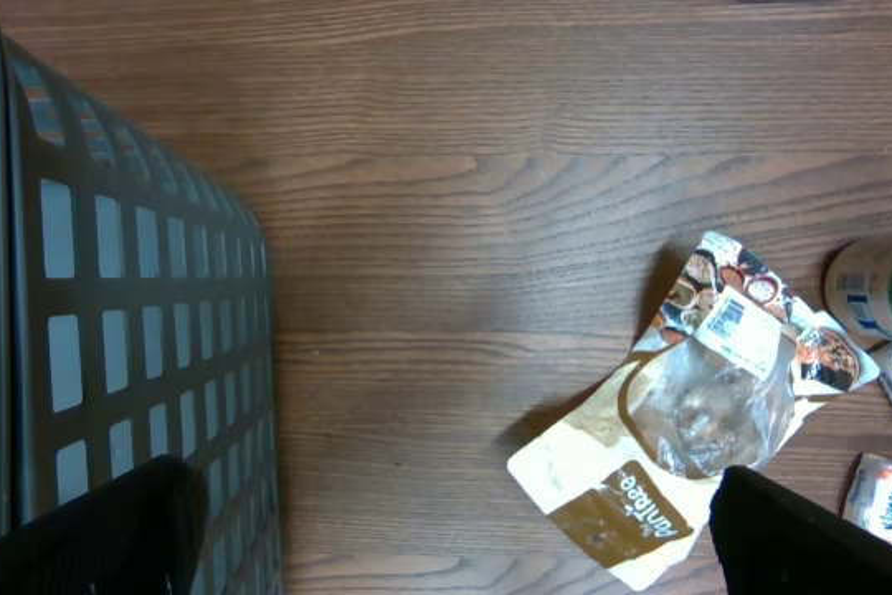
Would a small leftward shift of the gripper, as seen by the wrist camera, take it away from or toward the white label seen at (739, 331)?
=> away from
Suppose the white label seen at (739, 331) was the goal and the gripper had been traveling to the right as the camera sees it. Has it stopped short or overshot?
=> stopped short
